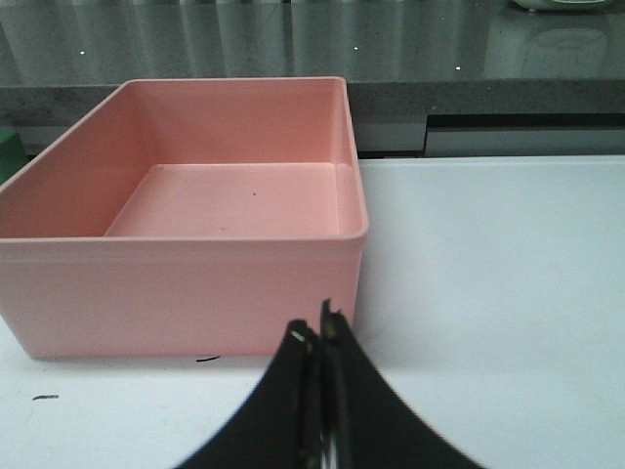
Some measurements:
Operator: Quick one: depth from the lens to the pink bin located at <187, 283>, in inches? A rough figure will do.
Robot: 11
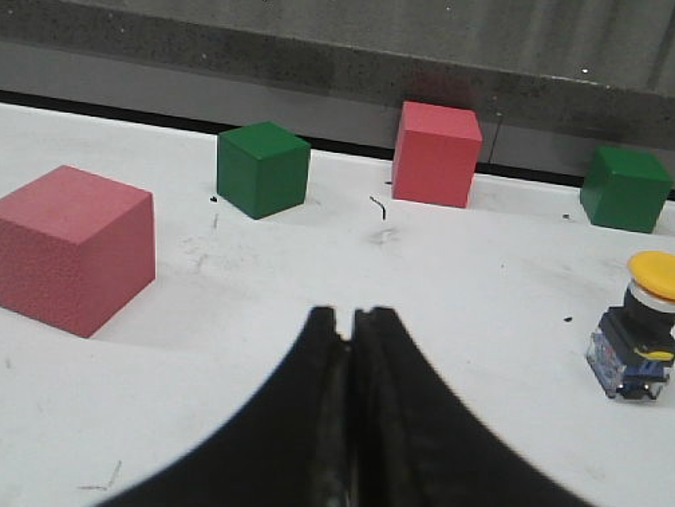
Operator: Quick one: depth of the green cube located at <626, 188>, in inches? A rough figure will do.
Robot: 20
